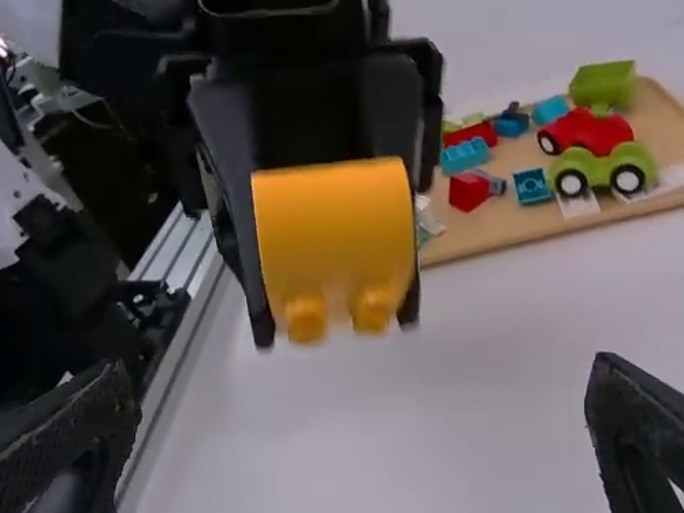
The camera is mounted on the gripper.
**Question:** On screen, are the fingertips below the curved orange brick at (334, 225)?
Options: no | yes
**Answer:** yes

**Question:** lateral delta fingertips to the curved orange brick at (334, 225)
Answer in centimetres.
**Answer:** 0.5 centimetres to the left

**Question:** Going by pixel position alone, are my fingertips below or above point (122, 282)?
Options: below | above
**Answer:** below

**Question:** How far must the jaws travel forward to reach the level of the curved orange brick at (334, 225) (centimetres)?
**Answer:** 2.8 centimetres

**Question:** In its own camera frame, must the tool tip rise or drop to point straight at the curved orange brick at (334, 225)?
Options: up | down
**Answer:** up

